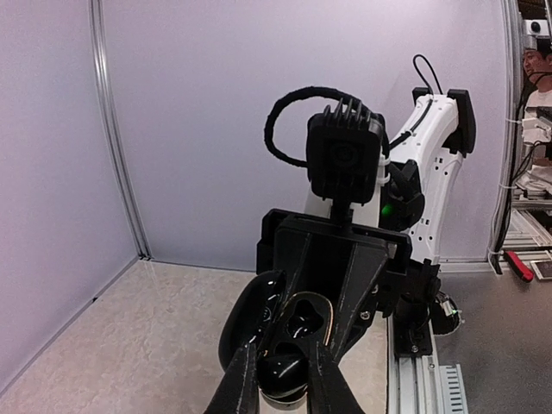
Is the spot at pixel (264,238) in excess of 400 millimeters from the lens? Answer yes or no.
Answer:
no
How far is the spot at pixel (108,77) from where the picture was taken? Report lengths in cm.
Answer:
72.2 centimeters
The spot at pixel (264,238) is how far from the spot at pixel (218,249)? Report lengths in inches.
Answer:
26.7 inches
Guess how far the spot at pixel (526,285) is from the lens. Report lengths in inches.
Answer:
20.9 inches
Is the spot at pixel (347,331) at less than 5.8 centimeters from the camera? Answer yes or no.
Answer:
no
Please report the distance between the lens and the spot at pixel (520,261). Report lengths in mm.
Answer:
586 millimeters
